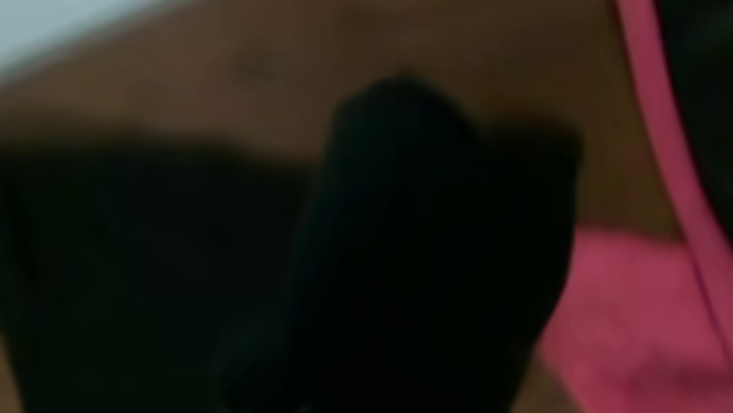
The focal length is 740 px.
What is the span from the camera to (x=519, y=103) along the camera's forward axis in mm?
444

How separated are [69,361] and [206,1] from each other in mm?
250

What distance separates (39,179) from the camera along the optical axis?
460 millimetres

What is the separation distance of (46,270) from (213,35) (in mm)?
186

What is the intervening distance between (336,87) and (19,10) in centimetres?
21.2

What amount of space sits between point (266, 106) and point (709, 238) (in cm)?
25.6

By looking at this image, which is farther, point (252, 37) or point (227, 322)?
point (252, 37)

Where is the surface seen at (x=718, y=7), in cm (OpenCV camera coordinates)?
(19.0, -10.9, 42.2)

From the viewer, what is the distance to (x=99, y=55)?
1.597ft

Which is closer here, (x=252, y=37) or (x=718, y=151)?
(x=718, y=151)

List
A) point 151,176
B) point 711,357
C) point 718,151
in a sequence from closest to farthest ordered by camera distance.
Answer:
point 711,357, point 718,151, point 151,176

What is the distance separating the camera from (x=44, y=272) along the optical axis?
0.437m

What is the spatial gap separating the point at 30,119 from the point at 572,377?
1.209 feet

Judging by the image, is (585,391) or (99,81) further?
(99,81)

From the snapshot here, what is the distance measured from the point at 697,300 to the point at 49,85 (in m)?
0.412

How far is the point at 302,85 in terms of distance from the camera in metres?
0.463

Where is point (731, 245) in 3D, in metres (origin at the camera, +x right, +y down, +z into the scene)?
(0.179, 0.018, 0.393)

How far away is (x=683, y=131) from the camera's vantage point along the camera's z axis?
41.6 cm

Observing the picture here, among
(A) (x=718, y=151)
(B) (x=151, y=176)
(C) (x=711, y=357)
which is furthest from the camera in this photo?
(B) (x=151, y=176)

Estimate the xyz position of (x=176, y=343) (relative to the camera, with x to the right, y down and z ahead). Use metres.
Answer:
(-0.109, 0.078, 0.420)

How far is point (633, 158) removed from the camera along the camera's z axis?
0.426 meters

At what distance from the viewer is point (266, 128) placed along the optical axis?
0.457 m

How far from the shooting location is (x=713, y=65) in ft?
1.363
